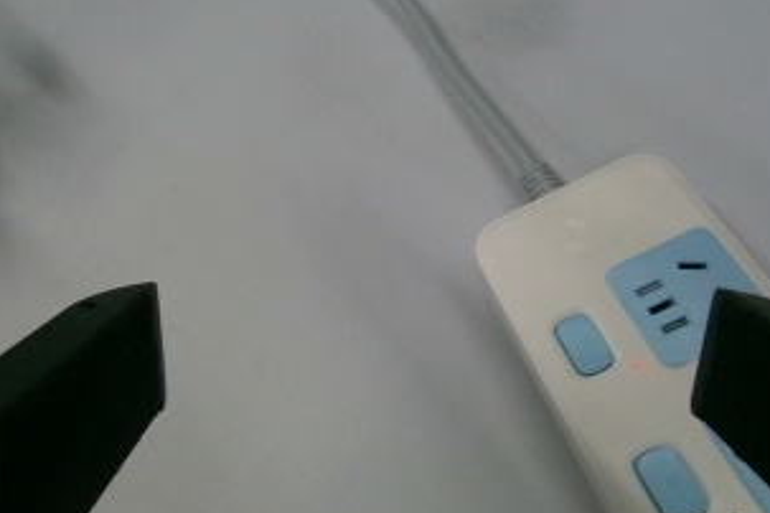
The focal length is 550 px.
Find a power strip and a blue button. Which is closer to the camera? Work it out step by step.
Power strip: at (608, 260), depth ≈ 16.8 cm
Blue button: at (661, 468), depth ≈ 14.2 cm
Depths: 14.2 < 16.8
Answer: blue button
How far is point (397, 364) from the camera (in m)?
0.204
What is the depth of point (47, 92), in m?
0.338
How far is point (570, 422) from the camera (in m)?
0.154
